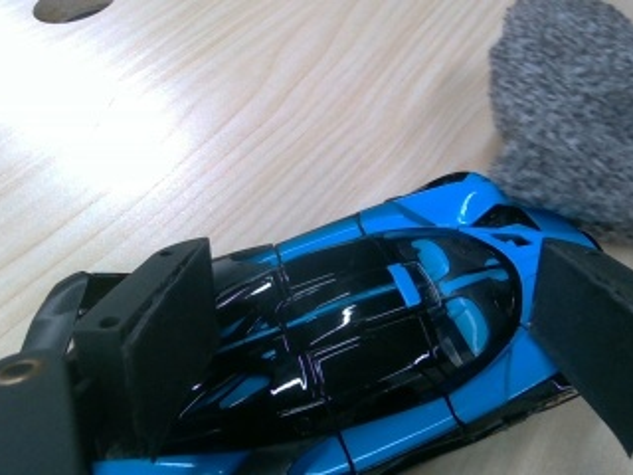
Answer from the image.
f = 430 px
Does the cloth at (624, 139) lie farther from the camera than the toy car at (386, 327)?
Yes.
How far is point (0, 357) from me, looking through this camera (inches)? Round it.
5 inches.
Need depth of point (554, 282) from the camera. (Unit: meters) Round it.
0.08 meters.
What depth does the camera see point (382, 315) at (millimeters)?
100 millimeters.
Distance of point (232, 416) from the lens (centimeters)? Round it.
8 centimeters.
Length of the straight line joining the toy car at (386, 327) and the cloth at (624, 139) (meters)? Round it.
0.10 meters.
